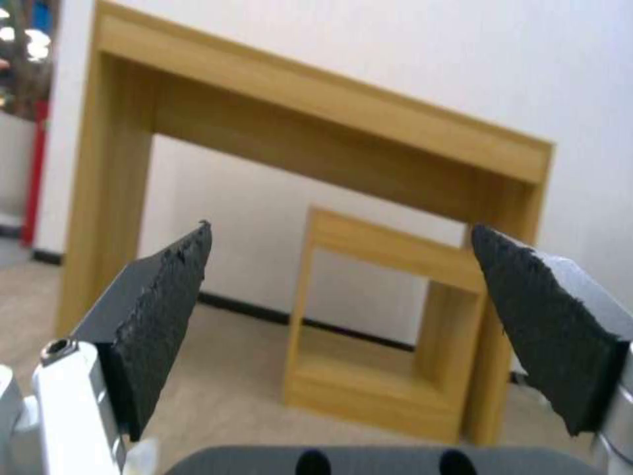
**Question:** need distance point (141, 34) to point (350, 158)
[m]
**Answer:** Approximately 0.729 metres

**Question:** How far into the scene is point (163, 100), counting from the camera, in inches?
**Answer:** Approximately 45.8 inches

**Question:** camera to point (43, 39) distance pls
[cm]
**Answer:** Approximately 170.8 centimetres

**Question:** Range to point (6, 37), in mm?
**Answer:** Approximately 1659 millimetres

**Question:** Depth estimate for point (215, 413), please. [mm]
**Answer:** Approximately 852 millimetres

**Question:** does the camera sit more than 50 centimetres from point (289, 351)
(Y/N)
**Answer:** Y

